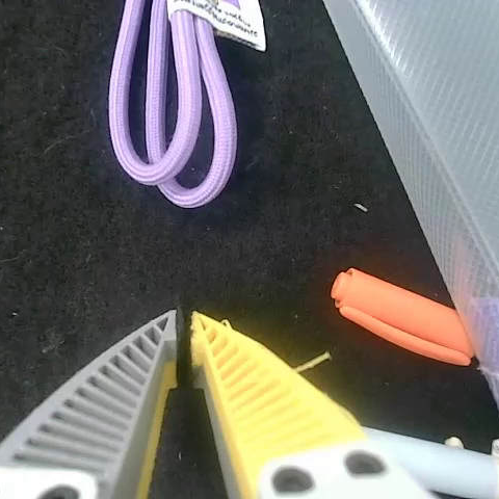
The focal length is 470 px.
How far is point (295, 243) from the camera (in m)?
0.137
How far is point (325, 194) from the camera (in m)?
0.138
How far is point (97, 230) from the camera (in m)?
0.138
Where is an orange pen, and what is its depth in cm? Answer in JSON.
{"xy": [398, 318], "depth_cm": 12.7}
